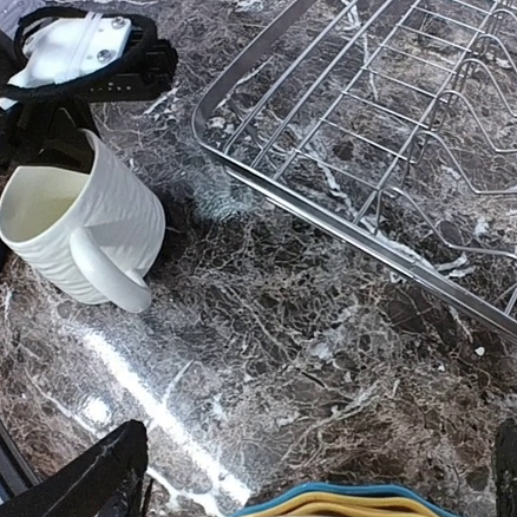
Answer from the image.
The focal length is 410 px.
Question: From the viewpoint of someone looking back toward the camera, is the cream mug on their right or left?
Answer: right

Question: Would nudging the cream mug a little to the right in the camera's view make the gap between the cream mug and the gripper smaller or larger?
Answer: smaller

